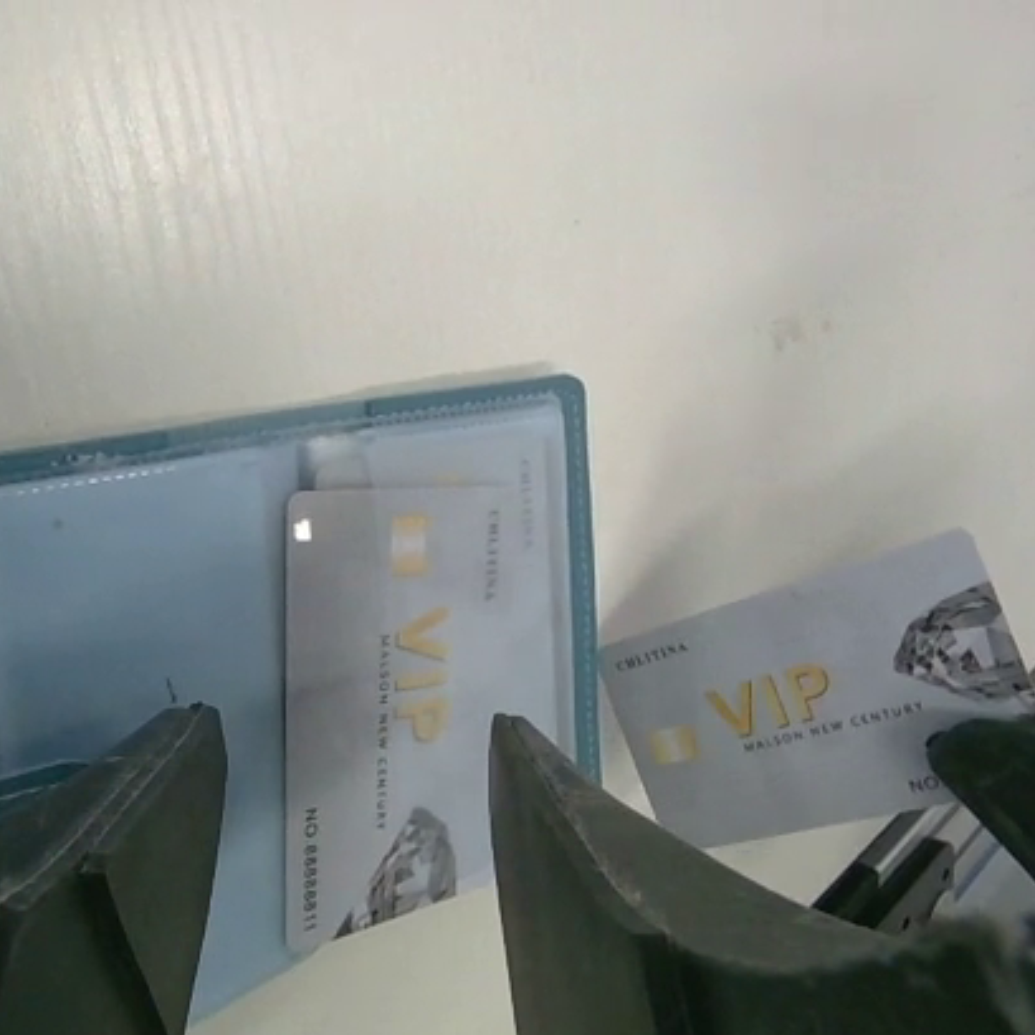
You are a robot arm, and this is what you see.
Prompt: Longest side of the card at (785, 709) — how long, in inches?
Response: 3.3 inches

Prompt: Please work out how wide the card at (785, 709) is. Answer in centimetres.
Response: 5.3 centimetres

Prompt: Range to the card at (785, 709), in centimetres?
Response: 21.6 centimetres

